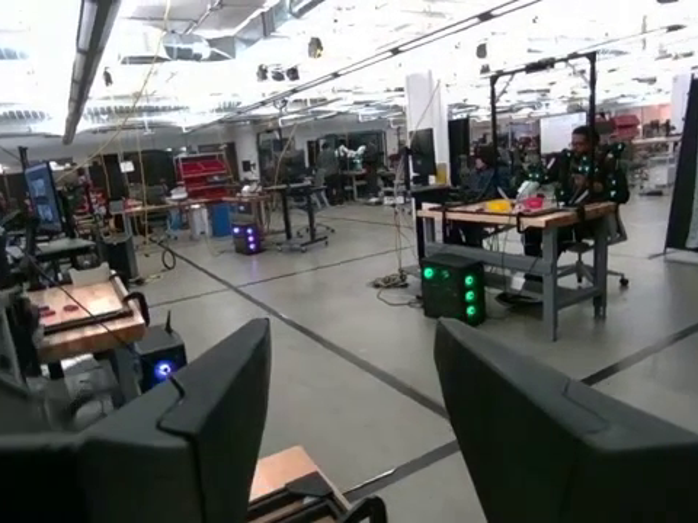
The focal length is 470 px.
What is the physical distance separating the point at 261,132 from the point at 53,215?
12.132 ft

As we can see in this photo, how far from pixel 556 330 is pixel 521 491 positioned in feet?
11.443

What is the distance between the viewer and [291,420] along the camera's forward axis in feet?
8.221

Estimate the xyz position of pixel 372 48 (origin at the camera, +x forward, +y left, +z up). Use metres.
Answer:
(5.564, -0.273, 2.512)

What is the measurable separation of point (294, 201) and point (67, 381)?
419.8 centimetres

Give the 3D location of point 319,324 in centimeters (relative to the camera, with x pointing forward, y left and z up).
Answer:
(379.0, 24.7, -50.6)

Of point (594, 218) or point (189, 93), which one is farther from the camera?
point (189, 93)

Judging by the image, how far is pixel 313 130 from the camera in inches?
241.86

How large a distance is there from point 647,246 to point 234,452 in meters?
5.854

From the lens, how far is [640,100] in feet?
17.482

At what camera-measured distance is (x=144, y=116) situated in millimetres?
5519

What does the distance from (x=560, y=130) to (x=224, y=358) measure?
17.157 ft

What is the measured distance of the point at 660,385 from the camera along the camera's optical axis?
2.592 meters

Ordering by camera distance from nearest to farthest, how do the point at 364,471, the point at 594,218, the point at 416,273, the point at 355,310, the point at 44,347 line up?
the point at 44,347
the point at 364,471
the point at 594,218
the point at 355,310
the point at 416,273

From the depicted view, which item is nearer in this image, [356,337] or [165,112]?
[356,337]

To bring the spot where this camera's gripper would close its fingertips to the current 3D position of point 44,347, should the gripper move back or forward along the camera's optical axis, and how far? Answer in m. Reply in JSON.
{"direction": "forward", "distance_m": 1.439}

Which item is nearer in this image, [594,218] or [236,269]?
[594,218]

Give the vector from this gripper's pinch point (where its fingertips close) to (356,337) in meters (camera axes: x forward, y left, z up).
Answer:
(3.380, -0.048, -0.541)

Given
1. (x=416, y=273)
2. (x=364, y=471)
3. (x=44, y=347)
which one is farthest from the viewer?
(x=416, y=273)

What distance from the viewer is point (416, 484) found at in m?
1.994

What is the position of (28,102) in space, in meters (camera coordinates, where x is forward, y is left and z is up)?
(4.848, 3.492, 1.735)

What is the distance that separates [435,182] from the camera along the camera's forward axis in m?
4.075

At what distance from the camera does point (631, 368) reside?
2.776m

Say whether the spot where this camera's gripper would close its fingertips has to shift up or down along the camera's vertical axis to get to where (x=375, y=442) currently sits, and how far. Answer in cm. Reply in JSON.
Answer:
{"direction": "down", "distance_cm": 85.1}

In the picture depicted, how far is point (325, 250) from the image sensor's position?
6.043m

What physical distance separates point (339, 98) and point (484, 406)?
6221 mm

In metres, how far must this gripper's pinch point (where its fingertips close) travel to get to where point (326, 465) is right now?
2.224
